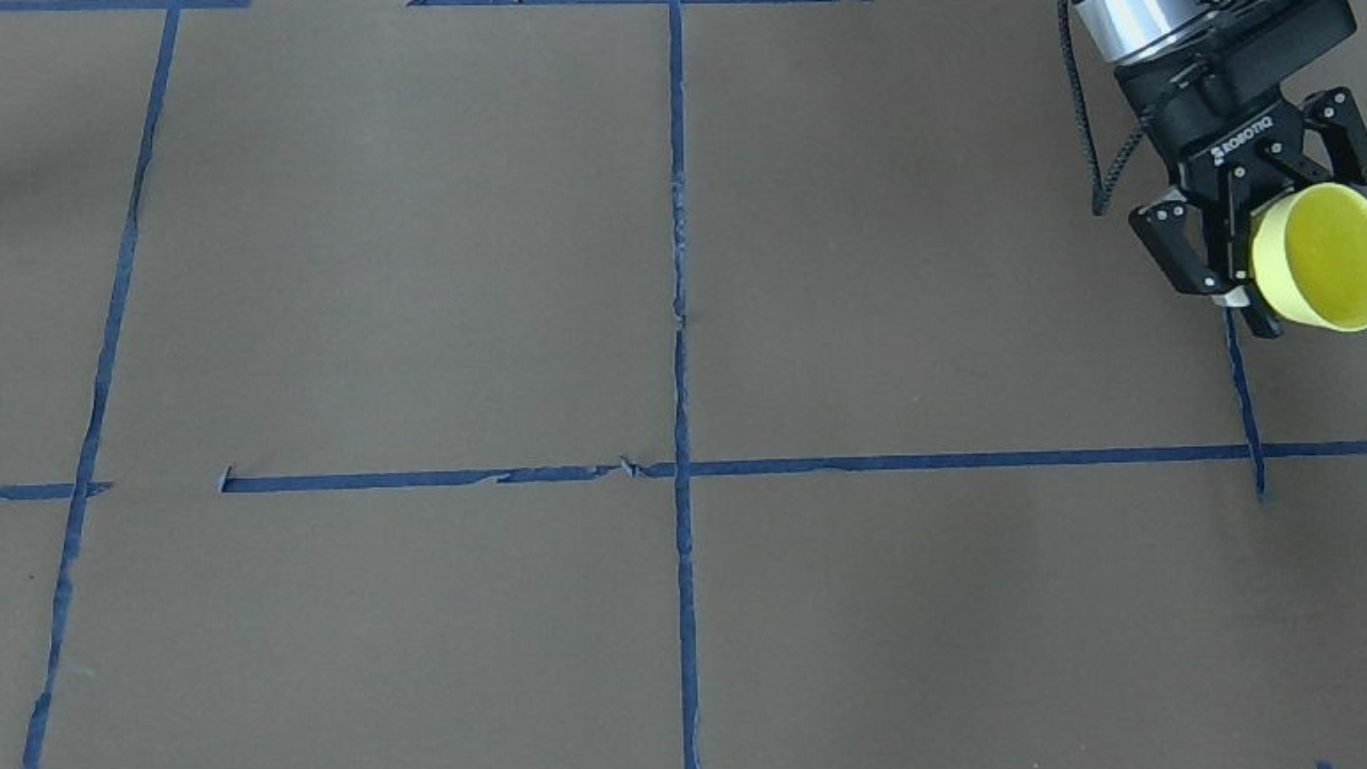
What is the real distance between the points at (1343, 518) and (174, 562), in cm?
78.4
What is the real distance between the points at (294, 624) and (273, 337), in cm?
20.2
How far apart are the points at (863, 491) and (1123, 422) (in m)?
0.19
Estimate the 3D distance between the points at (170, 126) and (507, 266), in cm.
28.5
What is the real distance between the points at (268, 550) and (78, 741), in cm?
15.3
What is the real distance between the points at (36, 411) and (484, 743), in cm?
38.8
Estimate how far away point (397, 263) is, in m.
0.89
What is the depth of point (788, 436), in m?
0.84
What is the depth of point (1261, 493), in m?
0.84
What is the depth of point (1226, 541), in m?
0.83
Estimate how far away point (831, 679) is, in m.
0.78
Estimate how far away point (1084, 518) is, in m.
0.84
